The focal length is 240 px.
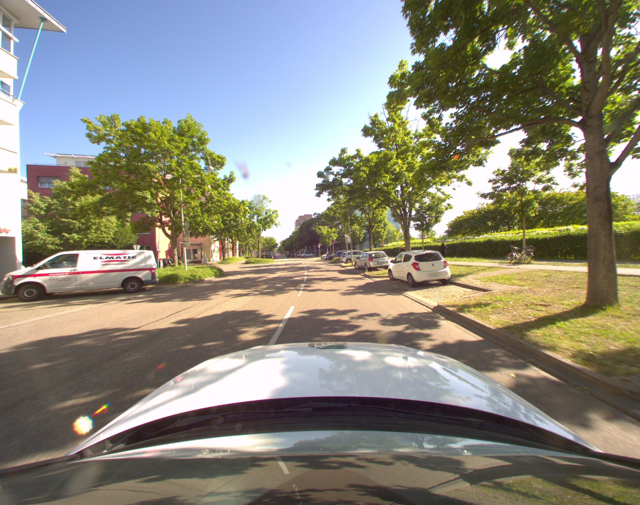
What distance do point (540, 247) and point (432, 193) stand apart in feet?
26.0

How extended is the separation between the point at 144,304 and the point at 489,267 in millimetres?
15328

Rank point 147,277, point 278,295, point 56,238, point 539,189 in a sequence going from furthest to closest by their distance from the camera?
point 56,238, point 539,189, point 147,277, point 278,295

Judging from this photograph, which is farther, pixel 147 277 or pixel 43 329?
pixel 147 277

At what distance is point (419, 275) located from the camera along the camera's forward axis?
9580mm

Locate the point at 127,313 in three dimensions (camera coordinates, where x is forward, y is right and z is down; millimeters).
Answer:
(6929, -5714, 1772)

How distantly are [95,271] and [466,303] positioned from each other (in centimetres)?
1397

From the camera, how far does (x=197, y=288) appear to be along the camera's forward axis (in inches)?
463

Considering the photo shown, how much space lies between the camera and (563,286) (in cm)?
736

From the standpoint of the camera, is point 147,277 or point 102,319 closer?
point 102,319

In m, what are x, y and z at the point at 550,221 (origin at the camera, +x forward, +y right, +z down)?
(29.53, 27.91, -3.62)

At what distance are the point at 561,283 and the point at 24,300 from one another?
19.1 meters

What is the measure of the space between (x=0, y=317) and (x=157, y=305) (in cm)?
382

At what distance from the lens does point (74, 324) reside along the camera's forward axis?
5.88m

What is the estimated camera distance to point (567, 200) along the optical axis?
29.2m

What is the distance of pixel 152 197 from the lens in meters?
13.7

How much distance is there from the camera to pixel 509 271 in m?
10.5

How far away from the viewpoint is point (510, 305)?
5.62 meters

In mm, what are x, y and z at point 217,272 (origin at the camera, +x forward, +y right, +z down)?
(17718, -7886, 1566)

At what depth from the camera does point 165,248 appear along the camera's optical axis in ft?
134

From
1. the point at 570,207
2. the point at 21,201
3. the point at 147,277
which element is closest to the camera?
the point at 147,277

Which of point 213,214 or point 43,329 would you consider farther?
point 213,214

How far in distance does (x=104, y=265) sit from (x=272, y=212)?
29.7m
